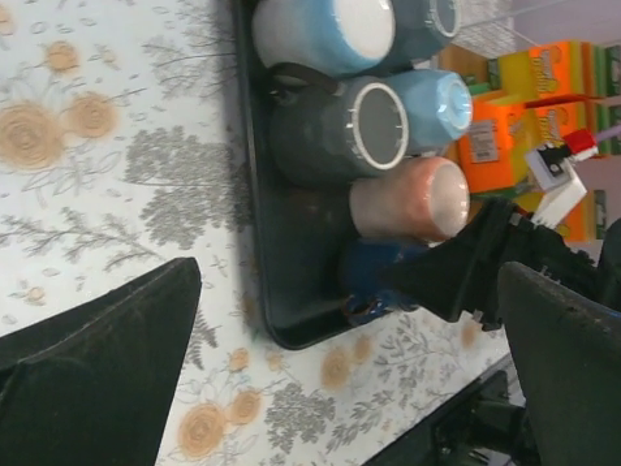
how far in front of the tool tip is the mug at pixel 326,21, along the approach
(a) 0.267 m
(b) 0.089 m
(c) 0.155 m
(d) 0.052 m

a

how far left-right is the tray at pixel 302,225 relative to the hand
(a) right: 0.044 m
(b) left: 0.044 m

b

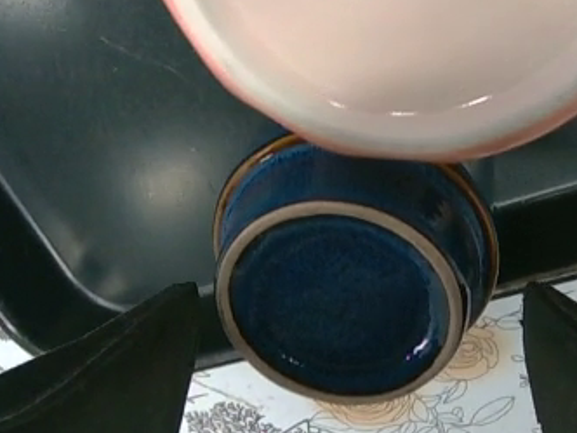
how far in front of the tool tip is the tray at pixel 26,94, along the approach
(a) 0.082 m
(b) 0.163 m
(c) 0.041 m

a

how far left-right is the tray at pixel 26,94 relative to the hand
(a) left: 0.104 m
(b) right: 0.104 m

a

